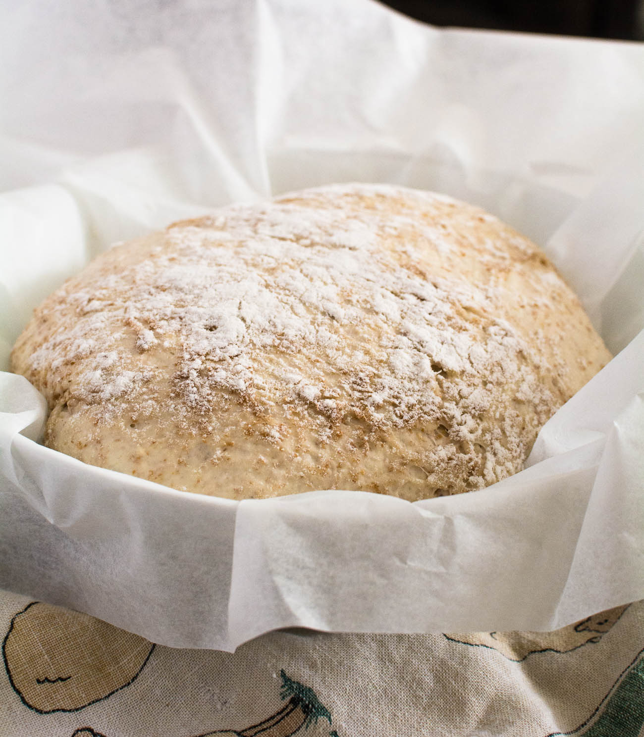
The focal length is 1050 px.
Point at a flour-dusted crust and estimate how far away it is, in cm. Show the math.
Pixel: (313, 348)
Edges: (17, 366), (597, 334)
Size in the image = √((597 - 17)² + (366 - 334)²) = 581 px
True size ≈ 21.0 cm
Depth = focal length × true size / size in the image = 1050 × 21.0 / 581 = 38.0 cm
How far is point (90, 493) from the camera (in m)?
0.32
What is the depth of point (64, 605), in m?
0.37
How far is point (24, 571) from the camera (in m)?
0.37
